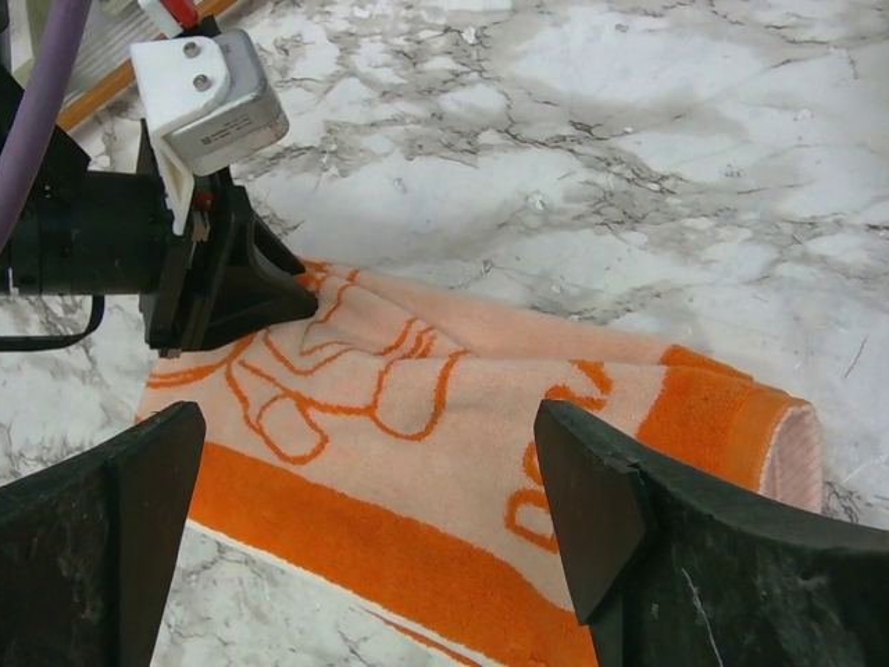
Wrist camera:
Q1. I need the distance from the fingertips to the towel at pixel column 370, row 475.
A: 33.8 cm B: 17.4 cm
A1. B

